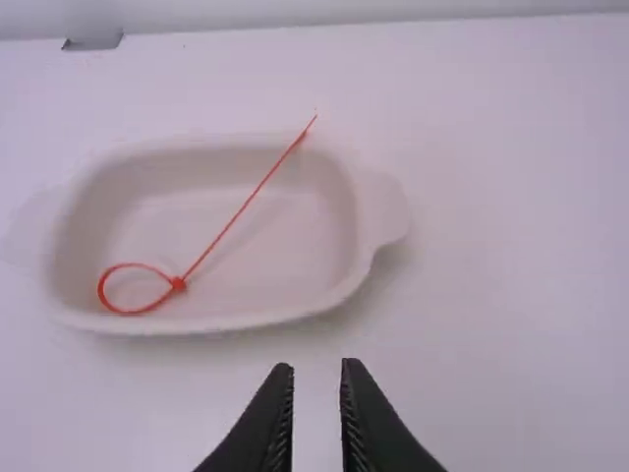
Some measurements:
The dish at 381,211 is at a depth of 23.4 cm.
The point at 81,123 is at a depth of 35.5 cm.
The point at 212,373 is at a depth of 21.9 cm.
The point at 64,282 is at a depth of 22.1 cm.
The point at 85,30 is at a depth of 46.6 cm.
The point at 379,280 is at a depth of 25.1 cm.
From the viewpoint of this photo, the point at 369,391 is 7.4 cm away.
